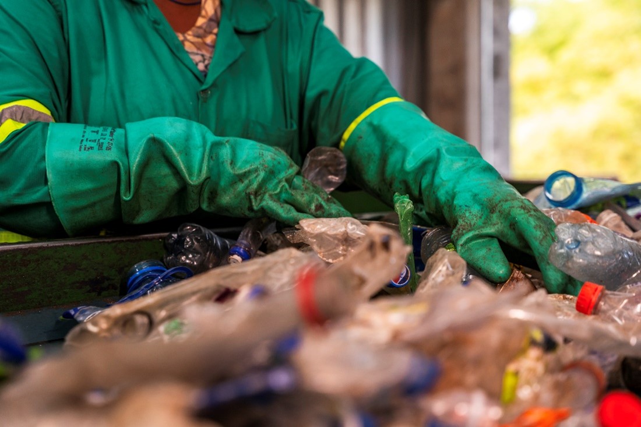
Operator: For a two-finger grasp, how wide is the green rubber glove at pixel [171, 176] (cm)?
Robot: About 11.3cm across.
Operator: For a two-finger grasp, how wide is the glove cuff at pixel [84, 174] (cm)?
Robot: About 11.9cm across.
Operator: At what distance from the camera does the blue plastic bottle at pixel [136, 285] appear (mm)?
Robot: About 872mm from the camera.
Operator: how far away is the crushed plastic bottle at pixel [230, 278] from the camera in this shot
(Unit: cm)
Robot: Close to 73.2cm.
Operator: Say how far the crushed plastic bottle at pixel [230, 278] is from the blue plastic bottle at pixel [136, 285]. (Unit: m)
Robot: They're about 0.182m apart.
